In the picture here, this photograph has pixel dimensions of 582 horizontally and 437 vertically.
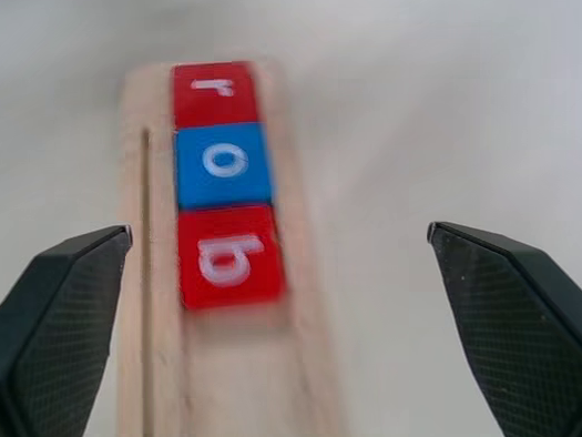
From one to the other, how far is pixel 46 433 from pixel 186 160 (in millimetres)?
107

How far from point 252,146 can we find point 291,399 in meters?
0.088

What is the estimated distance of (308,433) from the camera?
0.138 metres

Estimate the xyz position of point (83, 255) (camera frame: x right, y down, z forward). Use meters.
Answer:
(-0.037, 0.007, 0.075)

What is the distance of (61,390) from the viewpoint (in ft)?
0.215

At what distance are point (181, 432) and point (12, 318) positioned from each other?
0.093 meters

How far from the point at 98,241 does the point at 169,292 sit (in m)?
0.066

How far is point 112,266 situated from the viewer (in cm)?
9.0

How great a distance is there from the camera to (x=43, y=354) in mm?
61

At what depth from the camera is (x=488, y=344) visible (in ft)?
0.273

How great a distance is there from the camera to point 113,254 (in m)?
0.091

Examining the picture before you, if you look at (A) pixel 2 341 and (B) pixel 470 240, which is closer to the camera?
(A) pixel 2 341

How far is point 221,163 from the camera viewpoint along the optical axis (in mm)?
156

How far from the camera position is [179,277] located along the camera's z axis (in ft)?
0.473

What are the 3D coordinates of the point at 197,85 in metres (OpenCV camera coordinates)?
(-0.038, -0.054, 0.174)

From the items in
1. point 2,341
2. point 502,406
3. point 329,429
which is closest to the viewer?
point 2,341

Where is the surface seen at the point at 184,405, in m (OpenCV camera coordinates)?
(-0.034, 0.060, 0.139)

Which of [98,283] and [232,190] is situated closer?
[98,283]

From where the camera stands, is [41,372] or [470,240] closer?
[41,372]

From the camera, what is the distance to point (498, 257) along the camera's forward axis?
7.9 centimetres

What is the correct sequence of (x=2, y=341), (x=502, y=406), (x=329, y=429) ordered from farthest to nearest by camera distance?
(x=329, y=429)
(x=502, y=406)
(x=2, y=341)

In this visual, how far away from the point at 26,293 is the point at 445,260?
0.275ft
